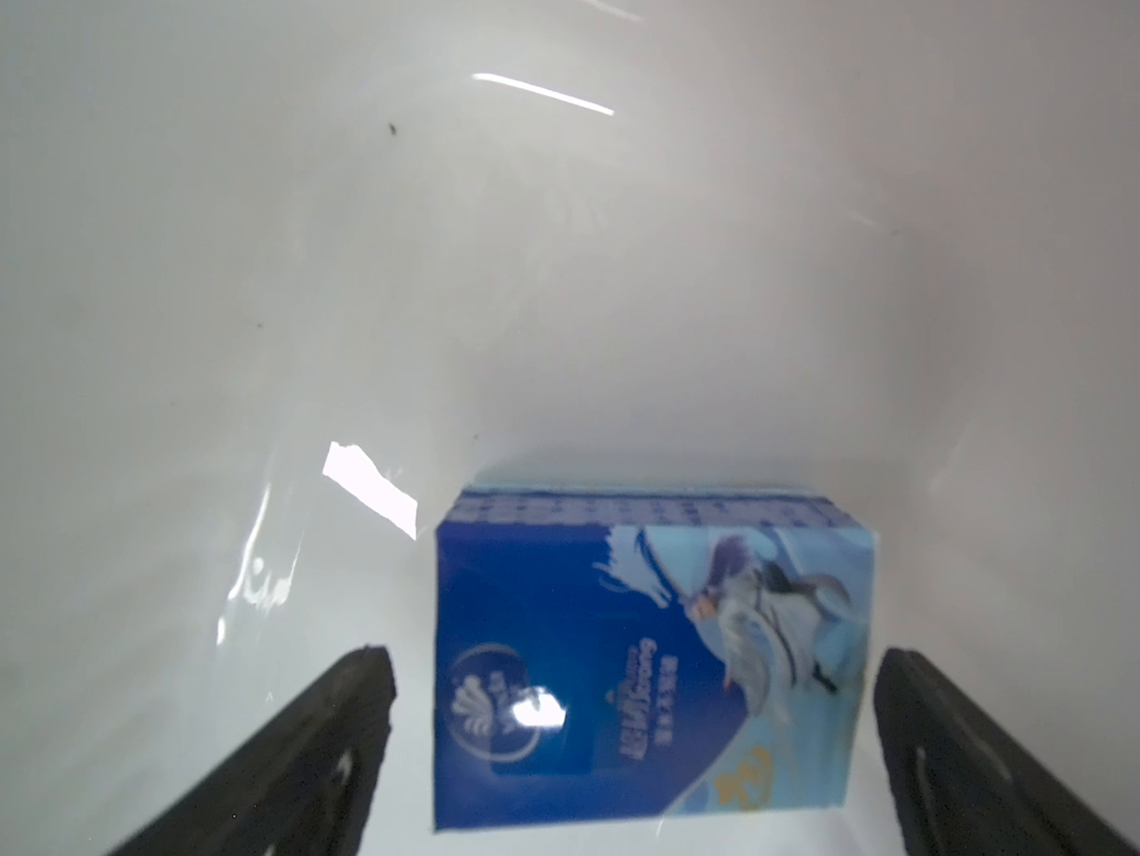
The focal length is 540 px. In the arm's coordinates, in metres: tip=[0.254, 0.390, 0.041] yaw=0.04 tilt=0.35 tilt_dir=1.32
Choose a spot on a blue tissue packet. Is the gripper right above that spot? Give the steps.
Blue tissue packet: pixel (653, 643)
Spot straight below the gripper: (639, 681)
Gap right in the picture: about 0.002 m
Gap up in the picture: about 0.008 m
Picture right, in the arm's axes = (cos(yaw), sin(yaw)) = (cos(0.04), sin(0.04)) = (0.999, 0.040)
Picture up, in the arm's axes = (-sin(yaw), cos(yaw)) = (-0.040, 0.999)
Move = gap right * picture right + gap up * picture up = 0.002 * (0.999, 0.040) + 0.008 * (-0.040, 0.999) = (0.002, 0.008) m
New position = tip + move = (0.254, 0.390) + (0.002, 0.008) = (0.256, 0.398) m
Distance to move = sqrt(0.002^2 + 0.008^2) = 0.008 m
Lined up (within 0.02 m)? 0.008 < 0.02, so yes
